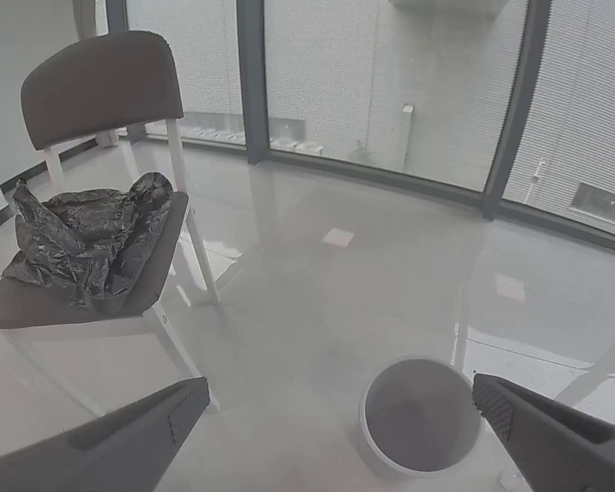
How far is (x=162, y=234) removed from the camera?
20.10 inches

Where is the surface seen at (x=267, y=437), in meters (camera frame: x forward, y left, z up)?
(0.603, 0.104, -0.455)

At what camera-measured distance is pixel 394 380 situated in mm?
526

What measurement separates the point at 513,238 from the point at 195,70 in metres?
2.254

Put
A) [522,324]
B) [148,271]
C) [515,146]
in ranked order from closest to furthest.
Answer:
[148,271] < [522,324] < [515,146]

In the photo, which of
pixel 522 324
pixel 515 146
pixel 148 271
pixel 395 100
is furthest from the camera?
pixel 395 100

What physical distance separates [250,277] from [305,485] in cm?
67.9

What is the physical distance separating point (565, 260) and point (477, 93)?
0.887 m

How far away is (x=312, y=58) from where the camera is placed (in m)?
1.390

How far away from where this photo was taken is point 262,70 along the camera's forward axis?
5.087ft

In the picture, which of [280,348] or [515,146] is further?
[515,146]

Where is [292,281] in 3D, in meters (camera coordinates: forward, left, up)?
(1.000, 0.055, -0.124)

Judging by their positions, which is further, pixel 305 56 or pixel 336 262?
pixel 305 56

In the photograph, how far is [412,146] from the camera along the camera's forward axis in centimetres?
139.5

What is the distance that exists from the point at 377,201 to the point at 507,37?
101.1 centimetres

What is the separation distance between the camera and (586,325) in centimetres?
71.7

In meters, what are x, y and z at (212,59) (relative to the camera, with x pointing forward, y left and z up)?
(1.668, 0.664, 1.248)

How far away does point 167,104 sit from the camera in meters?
0.529

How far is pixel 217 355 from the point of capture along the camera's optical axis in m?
0.776

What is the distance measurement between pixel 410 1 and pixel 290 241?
1237mm

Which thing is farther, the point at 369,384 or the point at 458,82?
the point at 458,82

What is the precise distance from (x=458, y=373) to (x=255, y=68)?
1759 millimetres

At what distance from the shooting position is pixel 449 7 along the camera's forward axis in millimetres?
930
